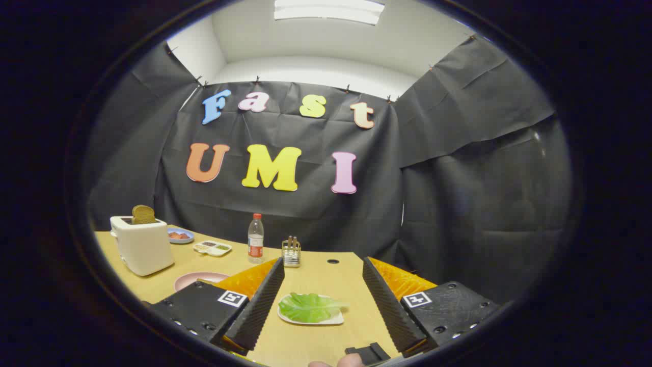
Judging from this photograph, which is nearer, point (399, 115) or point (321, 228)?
point (321, 228)

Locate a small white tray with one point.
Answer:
(331,321)

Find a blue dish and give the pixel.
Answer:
(181, 236)

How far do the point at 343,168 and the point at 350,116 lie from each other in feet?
1.685

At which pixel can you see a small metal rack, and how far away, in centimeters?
[291,253], 57.4 centimeters

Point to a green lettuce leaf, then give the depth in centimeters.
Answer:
[308,307], 25.4 centimeters

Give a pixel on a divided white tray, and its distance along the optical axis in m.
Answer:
[212, 247], 0.535 m

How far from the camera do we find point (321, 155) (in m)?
1.097

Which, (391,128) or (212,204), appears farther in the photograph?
(391,128)

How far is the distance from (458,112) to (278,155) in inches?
45.39

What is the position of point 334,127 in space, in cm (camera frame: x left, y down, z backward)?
(-2.9, -50.0, -115.0)

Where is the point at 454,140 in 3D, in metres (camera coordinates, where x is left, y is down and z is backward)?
(-0.668, -0.280, -0.668)

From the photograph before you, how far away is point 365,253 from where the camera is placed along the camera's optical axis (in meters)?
1.022

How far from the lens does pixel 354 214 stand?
1.070 meters

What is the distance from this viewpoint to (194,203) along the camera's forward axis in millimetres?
796

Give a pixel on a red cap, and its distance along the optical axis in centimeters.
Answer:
[256,216], 57.9 centimeters

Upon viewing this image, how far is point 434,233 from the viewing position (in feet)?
2.445

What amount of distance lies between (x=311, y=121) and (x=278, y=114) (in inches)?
10.25

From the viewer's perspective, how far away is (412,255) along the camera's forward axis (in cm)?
86.8

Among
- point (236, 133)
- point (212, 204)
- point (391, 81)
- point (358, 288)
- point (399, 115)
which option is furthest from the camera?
point (391, 81)

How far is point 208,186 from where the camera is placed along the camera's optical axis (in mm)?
856

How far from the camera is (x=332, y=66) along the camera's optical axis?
4.381ft

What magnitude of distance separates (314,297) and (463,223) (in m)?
0.733
